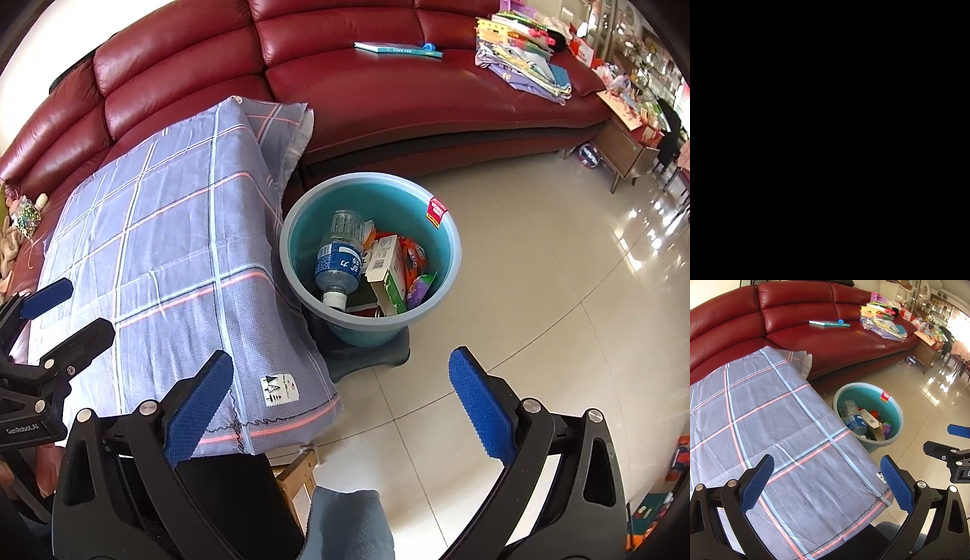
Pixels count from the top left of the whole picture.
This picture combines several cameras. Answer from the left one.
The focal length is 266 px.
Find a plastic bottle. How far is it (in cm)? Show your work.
Pixel: (337, 261)
Opposite edges: (317, 254), (362, 264)
Size in pixels = sqrt((362 - 317)**2 + (264 - 254)**2) = 46 px
Actual size ~ 6.3 cm
Distance from the camera = focal length * actual size / size in pixels = 266 * 6.3 / 46 = 36.4 cm
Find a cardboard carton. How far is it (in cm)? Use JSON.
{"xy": [388, 272], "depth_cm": 33.9}
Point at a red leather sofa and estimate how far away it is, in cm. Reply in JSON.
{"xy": [388, 86], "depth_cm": 57.0}
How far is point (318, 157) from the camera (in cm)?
59.3
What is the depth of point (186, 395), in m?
0.07
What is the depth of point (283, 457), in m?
0.57
